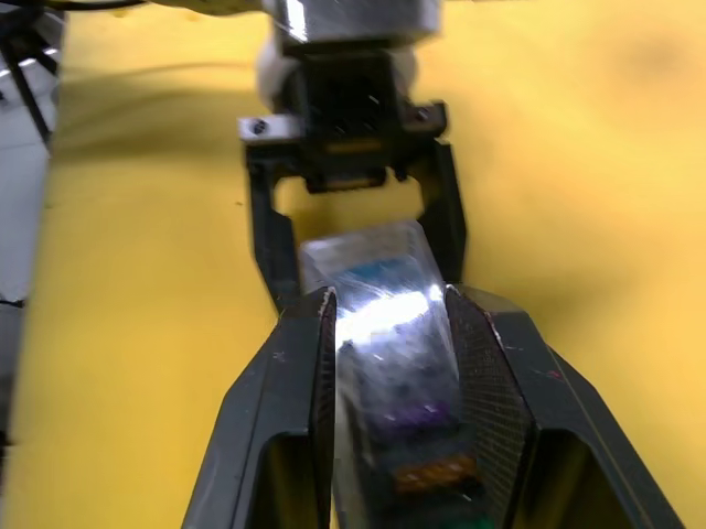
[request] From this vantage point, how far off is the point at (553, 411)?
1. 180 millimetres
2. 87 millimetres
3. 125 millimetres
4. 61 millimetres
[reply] 4
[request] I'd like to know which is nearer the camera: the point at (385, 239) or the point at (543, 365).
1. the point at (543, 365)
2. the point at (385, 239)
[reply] 1
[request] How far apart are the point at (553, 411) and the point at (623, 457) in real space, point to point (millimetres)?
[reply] 10 millimetres.
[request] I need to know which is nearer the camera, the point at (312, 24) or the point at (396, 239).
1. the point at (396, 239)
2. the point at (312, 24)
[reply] 2
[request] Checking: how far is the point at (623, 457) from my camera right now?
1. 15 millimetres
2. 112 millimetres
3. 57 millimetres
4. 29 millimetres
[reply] 3
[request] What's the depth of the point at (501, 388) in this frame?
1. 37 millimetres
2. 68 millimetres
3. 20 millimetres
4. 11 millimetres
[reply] 2
